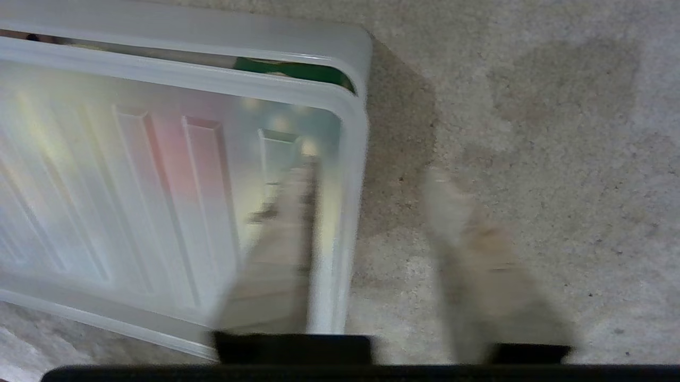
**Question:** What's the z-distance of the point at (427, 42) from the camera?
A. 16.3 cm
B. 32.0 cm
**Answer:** A. 16.3 cm

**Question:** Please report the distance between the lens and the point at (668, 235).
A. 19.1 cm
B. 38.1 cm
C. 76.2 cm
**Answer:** A. 19.1 cm

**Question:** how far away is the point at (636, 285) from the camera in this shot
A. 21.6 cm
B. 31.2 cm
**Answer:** A. 21.6 cm

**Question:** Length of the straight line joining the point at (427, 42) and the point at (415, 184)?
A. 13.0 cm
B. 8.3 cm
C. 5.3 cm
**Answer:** B. 8.3 cm

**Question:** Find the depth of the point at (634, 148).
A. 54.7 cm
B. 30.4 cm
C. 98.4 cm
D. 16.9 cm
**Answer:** D. 16.9 cm

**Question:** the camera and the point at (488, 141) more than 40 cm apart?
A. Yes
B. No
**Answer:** B. No

